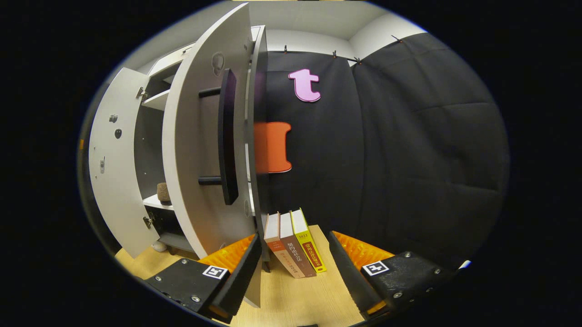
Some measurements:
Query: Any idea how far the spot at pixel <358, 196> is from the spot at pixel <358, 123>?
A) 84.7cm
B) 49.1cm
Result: B)
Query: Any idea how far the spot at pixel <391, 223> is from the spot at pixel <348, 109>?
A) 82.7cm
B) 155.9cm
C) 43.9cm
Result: A)
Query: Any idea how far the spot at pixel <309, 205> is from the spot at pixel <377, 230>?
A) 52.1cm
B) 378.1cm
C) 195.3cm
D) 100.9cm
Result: A)
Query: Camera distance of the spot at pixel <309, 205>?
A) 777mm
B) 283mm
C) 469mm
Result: A)
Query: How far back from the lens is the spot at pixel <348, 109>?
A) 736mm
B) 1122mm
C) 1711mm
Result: A)
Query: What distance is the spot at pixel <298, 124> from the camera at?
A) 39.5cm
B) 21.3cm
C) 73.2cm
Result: C)
